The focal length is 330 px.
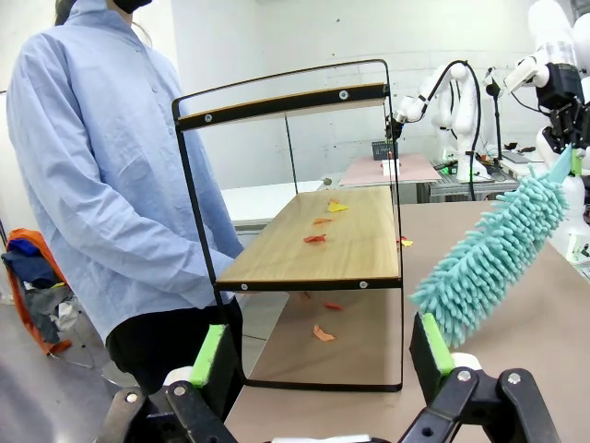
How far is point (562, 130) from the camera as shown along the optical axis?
381mm

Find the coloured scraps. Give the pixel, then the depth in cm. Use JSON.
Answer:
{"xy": [315, 238], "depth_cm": 44.1}

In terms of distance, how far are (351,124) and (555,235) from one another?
2.75 meters

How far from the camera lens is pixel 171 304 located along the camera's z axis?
1.566 feet

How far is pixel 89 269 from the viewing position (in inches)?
17.22

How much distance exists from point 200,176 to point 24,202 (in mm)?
1960

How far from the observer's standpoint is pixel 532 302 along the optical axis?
46.7 cm

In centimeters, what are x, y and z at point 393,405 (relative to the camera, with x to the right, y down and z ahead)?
(10.8, 19.7, 34.8)

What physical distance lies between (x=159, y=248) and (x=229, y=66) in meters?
2.41

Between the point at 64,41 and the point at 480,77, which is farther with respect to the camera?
the point at 480,77

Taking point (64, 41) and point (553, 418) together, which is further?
point (64, 41)

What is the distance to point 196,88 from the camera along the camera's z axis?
1.91 m

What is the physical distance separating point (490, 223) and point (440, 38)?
331.0cm

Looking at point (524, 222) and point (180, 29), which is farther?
point (180, 29)

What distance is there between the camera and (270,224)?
1.721 feet

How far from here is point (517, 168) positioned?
1751 millimetres

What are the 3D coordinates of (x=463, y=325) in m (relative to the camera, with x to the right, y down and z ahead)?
(0.192, 0.103, 0.354)

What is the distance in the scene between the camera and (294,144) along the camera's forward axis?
136.07 inches
